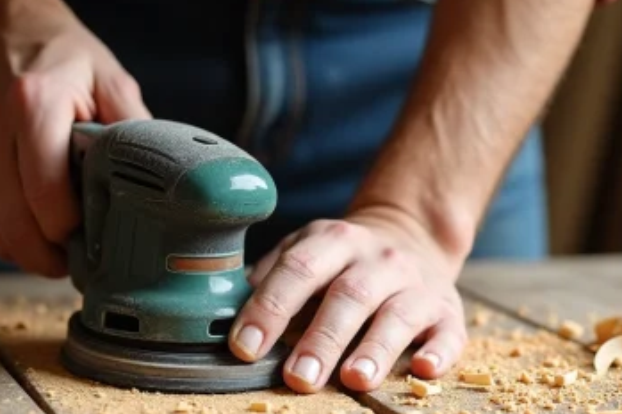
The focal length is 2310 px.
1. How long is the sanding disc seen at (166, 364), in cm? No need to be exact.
12 centimetres
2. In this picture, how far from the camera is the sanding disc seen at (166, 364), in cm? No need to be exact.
128 centimetres
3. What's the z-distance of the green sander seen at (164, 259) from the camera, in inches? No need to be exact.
51 inches
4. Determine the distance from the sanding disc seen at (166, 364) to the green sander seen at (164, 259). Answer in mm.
65 millimetres
